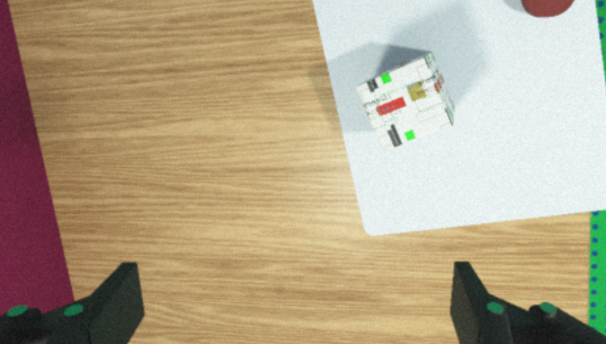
what depth is point [286, 330] at
Use millimeters. A rough figure will do. Write numbers in words. Six hundred fifty-six millimetres
what depth is the box at [407, 101] at
Use millimeters. A rough figure will do. Write numbers in words. Four hundred sixteen millimetres
what depth is point [131, 92] at
Use millimeters. A rough figure will do. Write numbers in words. Six hundred twenty-five millimetres
what depth is point [339, 293] at
Use millimeters. A rough figure will do. Write numbers in words. Six hundred thirteen millimetres
what depth is point [280, 238] at
Use millimeters. A rough figure will do. Write numbers in words. Six hundred seventeen millimetres
